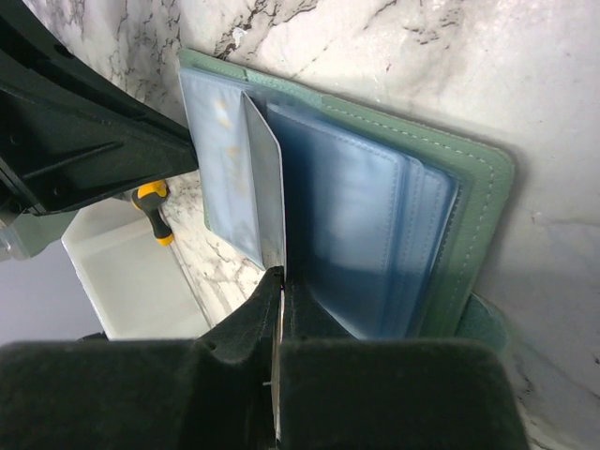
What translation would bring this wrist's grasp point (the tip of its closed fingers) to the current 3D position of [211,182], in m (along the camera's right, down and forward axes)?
(-0.041, -0.043, 0.039)

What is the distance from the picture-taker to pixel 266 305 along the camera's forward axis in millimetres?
101

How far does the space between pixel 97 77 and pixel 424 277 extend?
182 millimetres

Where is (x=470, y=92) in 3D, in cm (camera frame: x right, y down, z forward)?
(3.8, -3.0, 8.2)

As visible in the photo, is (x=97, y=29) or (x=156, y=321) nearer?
(x=97, y=29)

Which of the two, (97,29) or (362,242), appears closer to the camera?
(362,242)

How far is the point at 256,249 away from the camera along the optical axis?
7.26 inches

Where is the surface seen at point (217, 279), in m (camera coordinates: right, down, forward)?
(-0.065, 0.040, 0.281)

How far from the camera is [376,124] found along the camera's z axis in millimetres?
104

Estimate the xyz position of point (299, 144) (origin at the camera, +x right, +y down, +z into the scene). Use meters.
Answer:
(-0.001, -0.029, 0.130)

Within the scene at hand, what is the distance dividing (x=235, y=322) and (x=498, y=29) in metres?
0.086

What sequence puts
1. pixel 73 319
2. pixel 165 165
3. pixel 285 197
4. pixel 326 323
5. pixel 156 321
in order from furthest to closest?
pixel 73 319, pixel 156 321, pixel 165 165, pixel 285 197, pixel 326 323

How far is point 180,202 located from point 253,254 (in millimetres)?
117

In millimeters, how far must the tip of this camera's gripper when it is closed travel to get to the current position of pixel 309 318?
58

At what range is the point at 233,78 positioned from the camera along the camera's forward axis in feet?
0.499

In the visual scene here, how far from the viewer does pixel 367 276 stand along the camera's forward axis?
124 mm

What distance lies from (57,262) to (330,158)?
874 mm

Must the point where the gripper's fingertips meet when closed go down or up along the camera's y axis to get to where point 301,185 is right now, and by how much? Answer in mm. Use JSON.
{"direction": "up", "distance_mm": 35}

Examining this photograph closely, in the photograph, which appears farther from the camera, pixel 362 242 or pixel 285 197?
pixel 285 197

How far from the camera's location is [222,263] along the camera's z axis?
259 millimetres

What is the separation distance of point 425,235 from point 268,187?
71 millimetres

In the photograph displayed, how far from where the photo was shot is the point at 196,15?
0.157m

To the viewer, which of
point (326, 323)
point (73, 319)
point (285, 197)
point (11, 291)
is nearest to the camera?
point (326, 323)

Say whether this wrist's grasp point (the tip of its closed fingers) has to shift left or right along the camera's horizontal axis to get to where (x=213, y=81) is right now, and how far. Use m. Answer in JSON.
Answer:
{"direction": "left", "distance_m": 0.032}

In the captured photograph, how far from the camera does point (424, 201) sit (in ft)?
0.319

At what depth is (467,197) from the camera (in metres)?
0.090

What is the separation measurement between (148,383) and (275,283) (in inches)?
3.62
